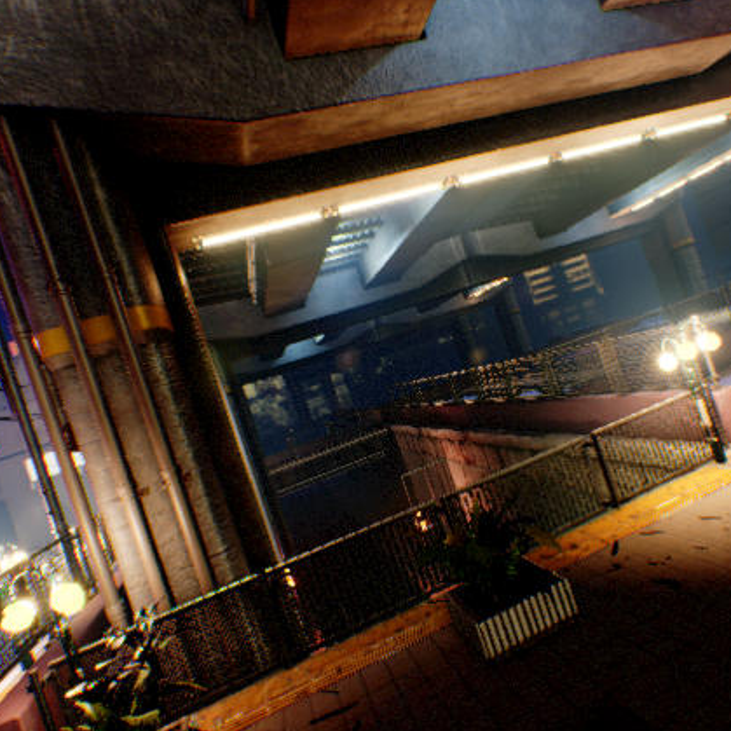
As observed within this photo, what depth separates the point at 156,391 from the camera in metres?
7.82

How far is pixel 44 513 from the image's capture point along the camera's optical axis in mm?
38024

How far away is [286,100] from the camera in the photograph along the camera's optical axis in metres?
7.80

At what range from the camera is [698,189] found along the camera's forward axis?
145 ft

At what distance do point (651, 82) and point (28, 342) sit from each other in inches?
466

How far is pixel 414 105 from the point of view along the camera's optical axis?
8.58 m

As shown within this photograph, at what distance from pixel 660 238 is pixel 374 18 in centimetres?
3493

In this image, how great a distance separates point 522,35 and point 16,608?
10.1 metres

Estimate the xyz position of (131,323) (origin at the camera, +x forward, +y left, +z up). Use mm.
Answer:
(7561, 2967, 551)

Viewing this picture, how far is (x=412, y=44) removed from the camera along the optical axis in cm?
822

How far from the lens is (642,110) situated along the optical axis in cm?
1058

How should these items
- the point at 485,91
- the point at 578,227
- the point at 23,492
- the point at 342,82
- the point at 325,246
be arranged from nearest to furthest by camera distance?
the point at 342,82 < the point at 485,91 < the point at 325,246 < the point at 578,227 < the point at 23,492

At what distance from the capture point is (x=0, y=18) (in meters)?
7.24

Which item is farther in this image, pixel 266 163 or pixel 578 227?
pixel 578 227

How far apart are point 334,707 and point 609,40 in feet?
34.1

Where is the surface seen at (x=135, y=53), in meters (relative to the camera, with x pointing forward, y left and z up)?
(7.50, 2.92, 4.04)

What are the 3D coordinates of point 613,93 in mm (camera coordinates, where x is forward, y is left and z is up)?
(10482, -4915, 5381)

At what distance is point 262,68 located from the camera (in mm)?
7777

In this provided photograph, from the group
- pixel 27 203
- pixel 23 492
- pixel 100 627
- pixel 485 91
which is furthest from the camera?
pixel 23 492

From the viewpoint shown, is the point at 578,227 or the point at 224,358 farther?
the point at 578,227

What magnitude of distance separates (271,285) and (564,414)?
12968mm

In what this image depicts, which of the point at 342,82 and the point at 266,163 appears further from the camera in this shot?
the point at 266,163

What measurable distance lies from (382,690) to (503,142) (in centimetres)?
883
